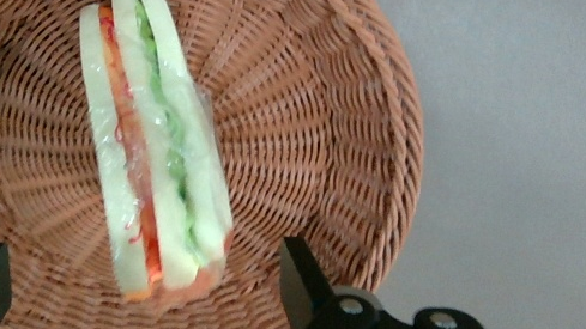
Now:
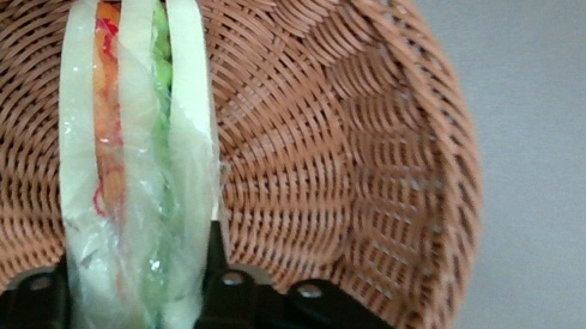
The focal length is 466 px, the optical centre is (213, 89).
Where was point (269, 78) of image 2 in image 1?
[236, 31]
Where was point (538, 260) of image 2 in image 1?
[505, 135]
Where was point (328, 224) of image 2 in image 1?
[314, 139]
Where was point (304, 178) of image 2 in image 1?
[284, 106]
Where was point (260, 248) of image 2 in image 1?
[261, 168]
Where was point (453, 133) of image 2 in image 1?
[381, 41]
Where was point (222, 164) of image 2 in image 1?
[216, 107]
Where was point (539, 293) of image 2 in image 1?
[512, 163]
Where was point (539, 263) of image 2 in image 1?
[506, 138]
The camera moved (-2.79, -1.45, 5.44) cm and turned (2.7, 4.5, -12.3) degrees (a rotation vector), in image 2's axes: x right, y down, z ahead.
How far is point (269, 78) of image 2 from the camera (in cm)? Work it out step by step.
Match in image 1: (236, 31)
Lens distortion: small
With the camera's turn undone = (236, 31) rotated by (-2.7, -4.5, 12.3) degrees = (209, 55)
Shift in x = 209 - 269 = -60 px
Pixels from centre = 209 - 213 = -4 px
Depth = (focal length * move right - pixels from centre * move ahead) / shift = (466 * (-2.79) - (-4) * 5.44) / (-60) = (-1300.14 - (-21.76)) / (-60) = -1278.38 / (-60) = 21.3 cm
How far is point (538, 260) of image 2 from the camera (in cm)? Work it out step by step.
Match in image 1: (505, 135)
Lens distortion: small
With the camera's turn undone = (505, 135) rotated by (-2.7, -4.5, 12.3) degrees = (441, 210)
Shift in x = 441 - 538 = -97 px
Pixels from centre = 441 - 213 = 228 px
Depth = (focal length * move right - pixels from centre * move ahead) / shift = (466 * (-2.79) - 228 * 5.44) / (-97) = (-1300.14 - 1240.32) / (-97) = -2540.46 / (-97) = 26.2 cm
